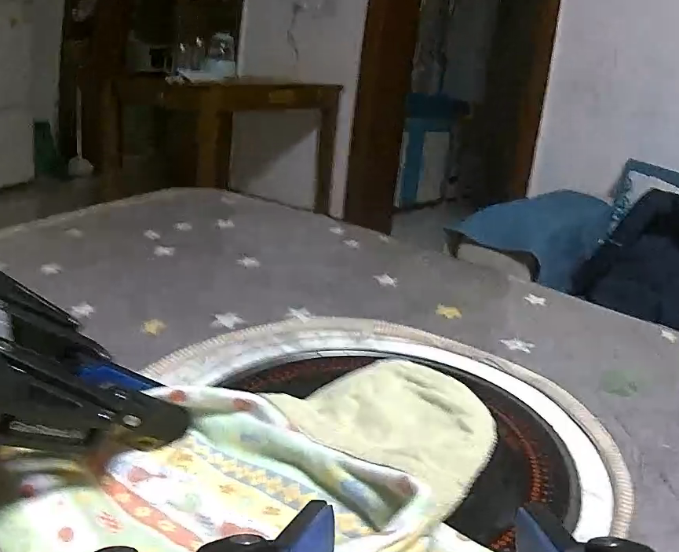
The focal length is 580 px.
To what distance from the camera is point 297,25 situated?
2646 millimetres

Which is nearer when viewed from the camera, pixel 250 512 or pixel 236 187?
pixel 250 512

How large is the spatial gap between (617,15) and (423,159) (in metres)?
1.709

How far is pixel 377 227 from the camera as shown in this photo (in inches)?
111.40

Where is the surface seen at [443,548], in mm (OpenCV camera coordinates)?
(41, 109, 214)

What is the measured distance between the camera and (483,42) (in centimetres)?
373.8

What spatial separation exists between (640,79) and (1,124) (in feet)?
12.939

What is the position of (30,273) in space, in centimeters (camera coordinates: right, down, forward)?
(-31.3, -1.4, 53.1)

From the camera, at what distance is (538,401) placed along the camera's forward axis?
1.221ft

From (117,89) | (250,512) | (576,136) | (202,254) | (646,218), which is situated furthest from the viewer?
(117,89)

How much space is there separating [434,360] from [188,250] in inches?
12.34

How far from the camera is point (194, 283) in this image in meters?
0.523

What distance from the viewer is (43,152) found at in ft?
13.178

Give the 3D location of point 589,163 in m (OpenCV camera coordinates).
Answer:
(0.872, -0.426, 1.925)

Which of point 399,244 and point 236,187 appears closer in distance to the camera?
point 399,244

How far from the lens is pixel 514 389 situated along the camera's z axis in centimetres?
38.6

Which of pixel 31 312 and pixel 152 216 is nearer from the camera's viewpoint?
pixel 31 312

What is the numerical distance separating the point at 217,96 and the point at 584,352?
1.909 m

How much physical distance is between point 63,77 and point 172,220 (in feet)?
13.734

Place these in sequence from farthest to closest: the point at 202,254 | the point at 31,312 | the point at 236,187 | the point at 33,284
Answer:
the point at 236,187 > the point at 202,254 > the point at 33,284 > the point at 31,312

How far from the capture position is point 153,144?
3767 mm

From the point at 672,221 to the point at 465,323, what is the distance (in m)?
1.015

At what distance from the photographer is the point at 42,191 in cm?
368.6
